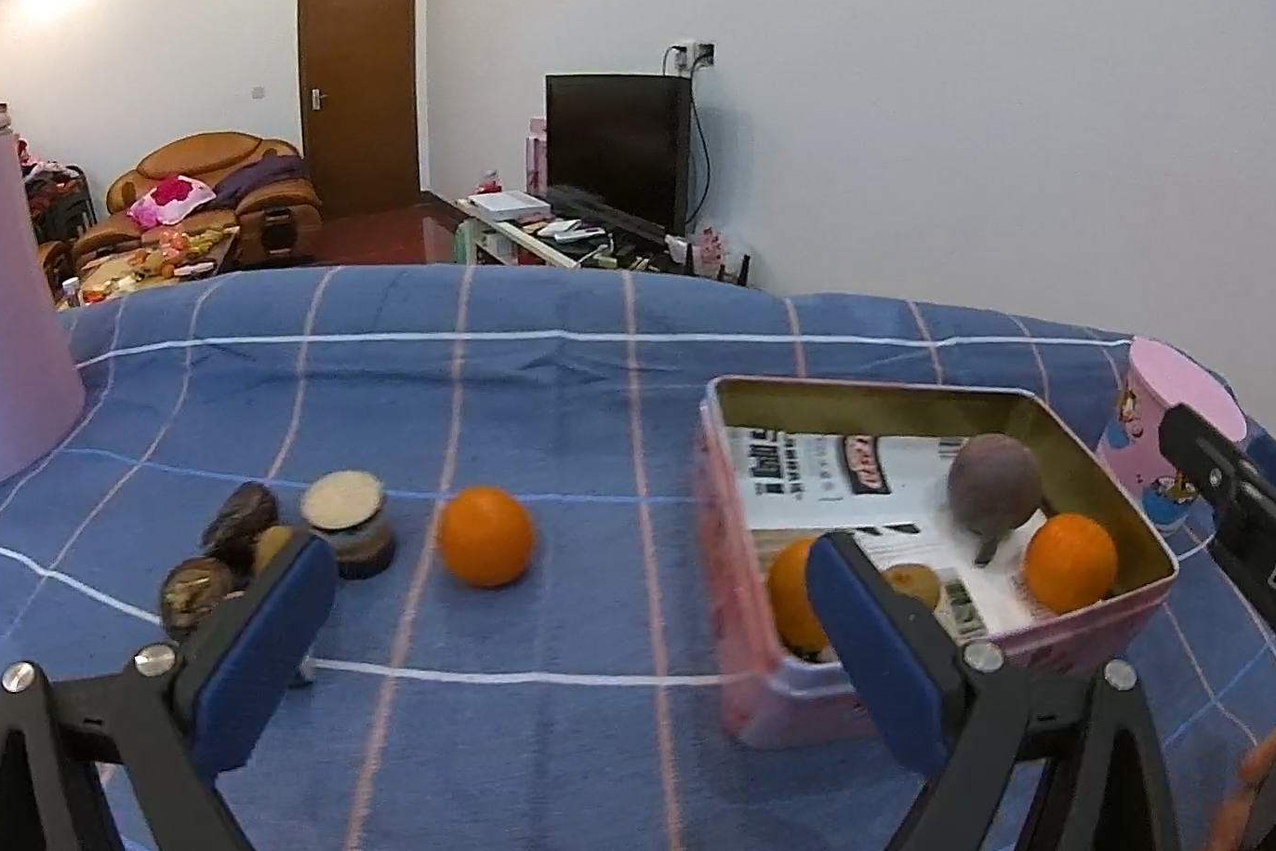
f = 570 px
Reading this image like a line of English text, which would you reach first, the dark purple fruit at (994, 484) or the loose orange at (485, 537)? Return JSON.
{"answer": "the loose orange"}
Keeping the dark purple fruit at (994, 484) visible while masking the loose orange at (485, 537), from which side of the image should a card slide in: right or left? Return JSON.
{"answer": "left"}
